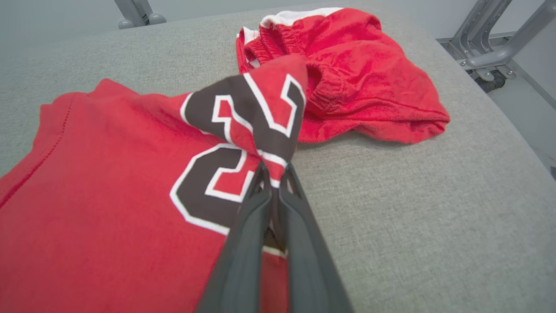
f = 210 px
Prompt: how about the spot at pixel (210,38), is it farther than 7in from the camera
Response: yes

Prompt: Could you estimate how far the spot at pixel (415,245) is from the camera? Answer in inches. Reply in plain English.
Response: The depth at the spot at pixel (415,245) is 5.4in.

Prompt: Could you estimate how far the spot at pixel (494,263) is from the camera? Answer in inches. Reply in plain English.
Response: In camera coordinates, the spot at pixel (494,263) has a depth of 5.2in.

